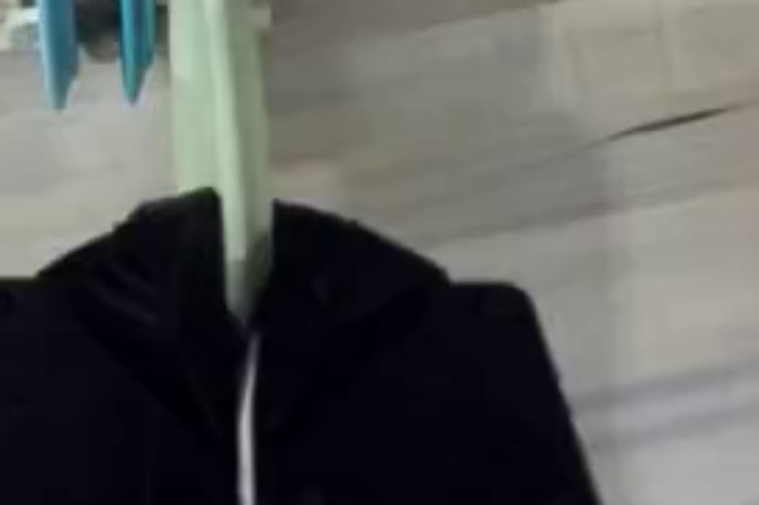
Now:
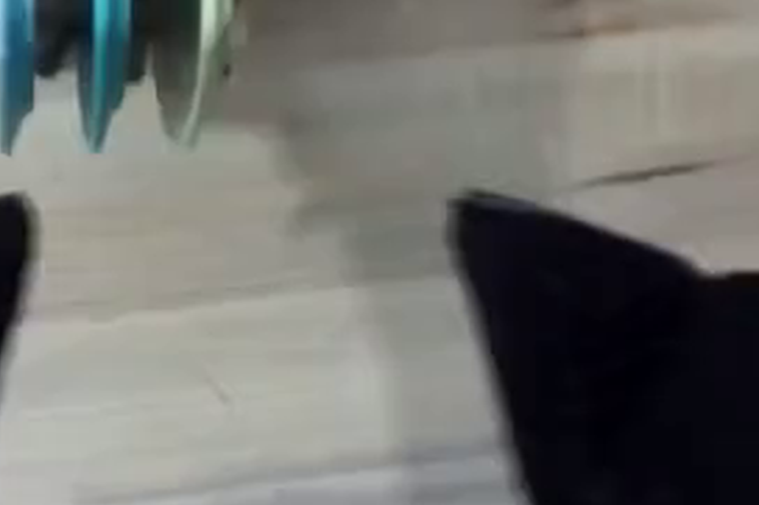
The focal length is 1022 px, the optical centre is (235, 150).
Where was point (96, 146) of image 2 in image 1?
[141, 96]
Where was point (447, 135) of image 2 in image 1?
[473, 97]
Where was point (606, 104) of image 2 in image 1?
[621, 55]
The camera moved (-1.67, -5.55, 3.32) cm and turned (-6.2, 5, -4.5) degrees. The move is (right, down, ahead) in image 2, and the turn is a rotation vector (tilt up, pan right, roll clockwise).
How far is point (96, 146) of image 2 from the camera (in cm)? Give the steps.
Same point in image 1: (141, 96)
Lens distortion: small
With the camera's turn undone = (141, 96) rotated by (6.2, -5, 4.5) degrees = (57, -28)
Parallax in y = -28 - 146 = -174 px
Pixels from centre = -28 - 150 = -178 px
Depth = (focal length * move down - pixels from centre * move ahead) / parallax = (1022 * (-5.55) - (-178) * 3.32) / (-174) = (-5672.1 - (-590.96)) / (-174) = -5081.14 / (-174) = 29.2 cm
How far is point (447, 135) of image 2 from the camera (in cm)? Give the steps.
Same point in image 1: (473, 97)
Lens distortion: small
With the camera's turn undone = (473, 97) rotated by (6.2, -5, 4.5) degrees = (390, 2)
Parallax in y = 2 - 135 = -133 px
Pixels from centre = 2 - 150 = -148 px
Depth = (focal length * move down - pixels from centre * move ahead) / parallax = (1022 * (-5.55) - (-148) * 3.32) / (-133) = (-5672.1 - (-491.36)) / (-133) = -5180.74 / (-133) = 39.0 cm
